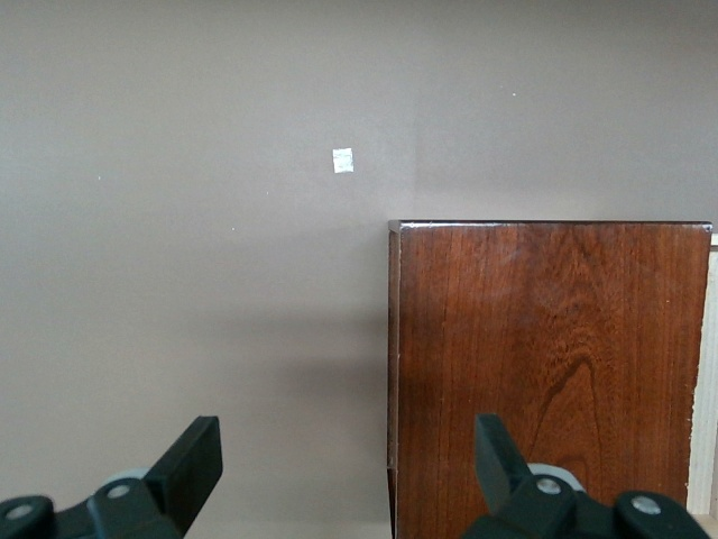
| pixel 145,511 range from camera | 9.8 cm |
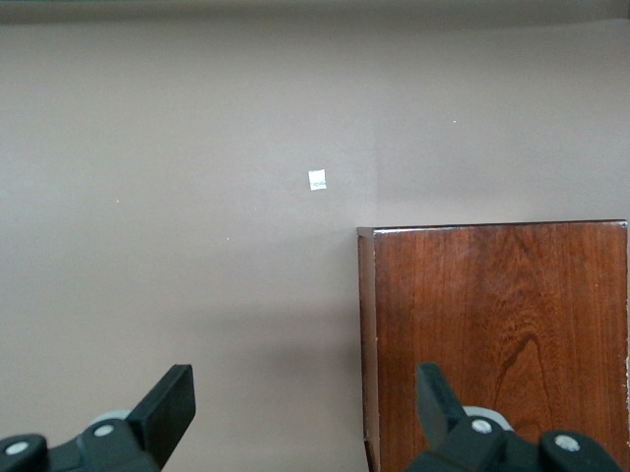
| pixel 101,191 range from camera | 59.8 cm |
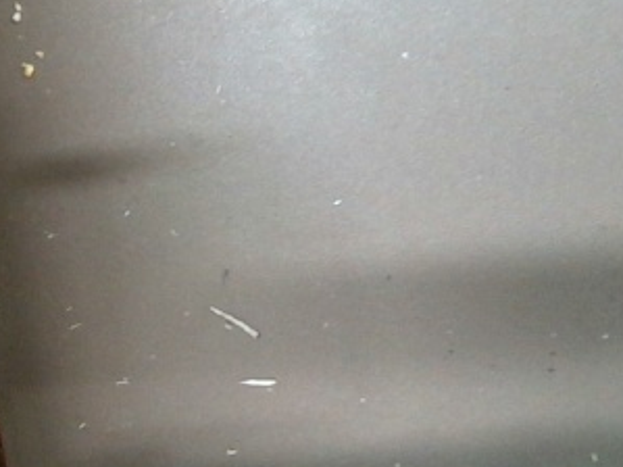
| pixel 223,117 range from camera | 24.6 cm |
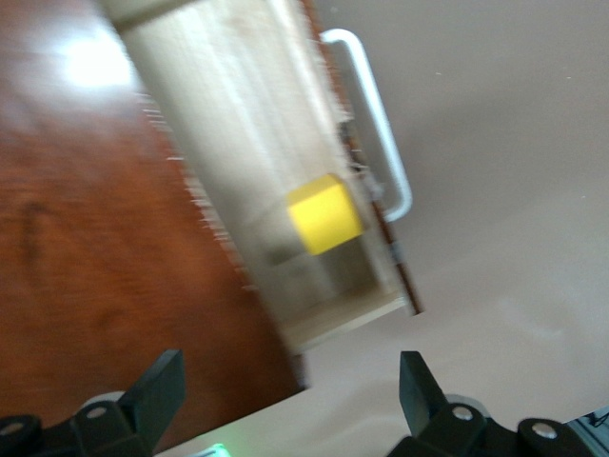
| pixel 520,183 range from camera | 51.1 cm |
